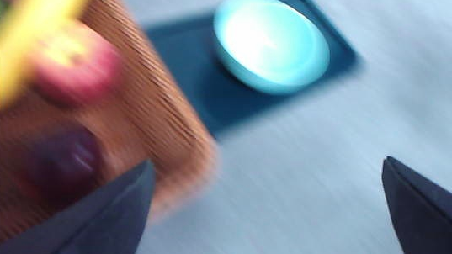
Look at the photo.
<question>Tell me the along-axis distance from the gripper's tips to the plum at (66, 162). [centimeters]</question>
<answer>Roughly 12.9 centimeters</answer>
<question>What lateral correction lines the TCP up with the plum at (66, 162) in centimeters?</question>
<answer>14.5 centimeters left</answer>
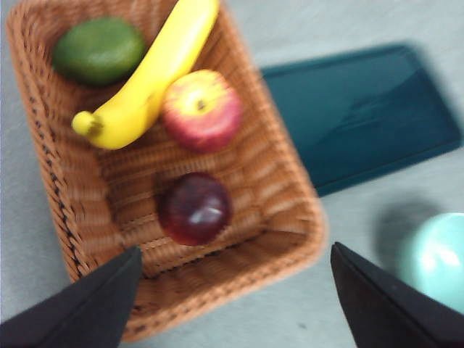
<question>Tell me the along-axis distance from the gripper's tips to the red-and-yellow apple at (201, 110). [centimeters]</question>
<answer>Roughly 17.0 centimeters</answer>
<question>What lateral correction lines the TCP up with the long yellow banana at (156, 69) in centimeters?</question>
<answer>7.3 centimeters left</answer>
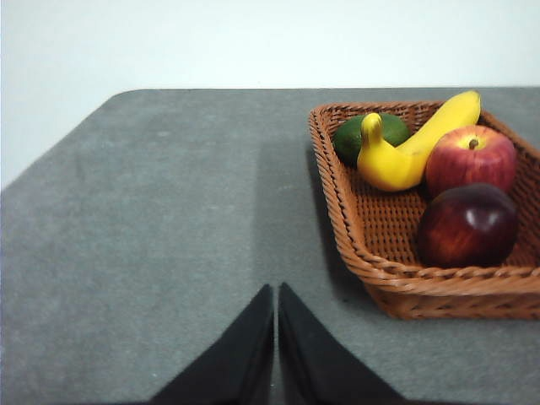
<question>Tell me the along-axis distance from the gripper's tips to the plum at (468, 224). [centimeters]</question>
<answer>Roughly 12.3 centimeters</answer>
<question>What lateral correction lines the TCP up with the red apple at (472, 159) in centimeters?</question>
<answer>15.5 centimeters right</answer>
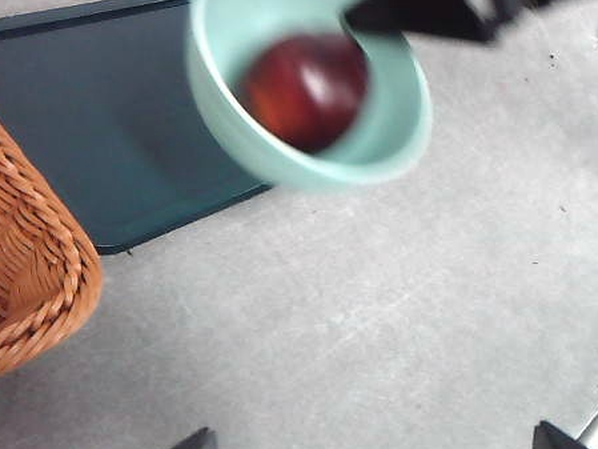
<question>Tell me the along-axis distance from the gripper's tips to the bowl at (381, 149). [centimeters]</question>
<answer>Roughly 23.7 centimeters</answer>
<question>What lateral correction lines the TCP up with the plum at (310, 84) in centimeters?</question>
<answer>3.7 centimeters left</answer>
